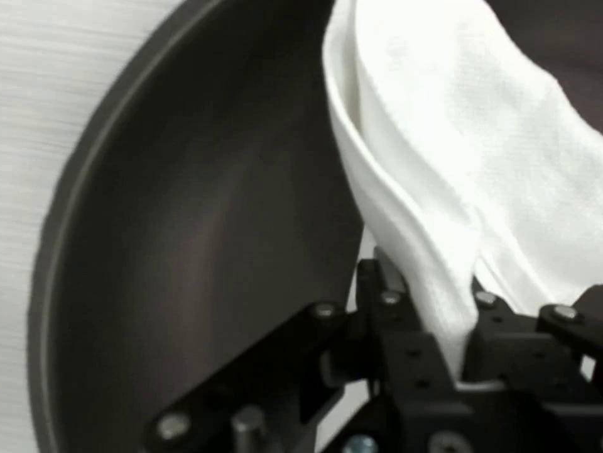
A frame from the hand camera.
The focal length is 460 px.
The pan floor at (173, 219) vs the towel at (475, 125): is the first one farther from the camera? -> yes
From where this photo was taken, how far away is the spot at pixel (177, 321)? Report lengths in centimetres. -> It's roughly 20.2 cm from the lens.
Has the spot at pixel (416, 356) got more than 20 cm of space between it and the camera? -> no
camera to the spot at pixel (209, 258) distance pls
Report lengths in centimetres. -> It's about 20.2 cm away.
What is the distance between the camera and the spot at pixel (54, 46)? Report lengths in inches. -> That's 8.1 in.
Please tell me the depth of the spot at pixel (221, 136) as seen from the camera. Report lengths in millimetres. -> It's roughly 183 mm from the lens.
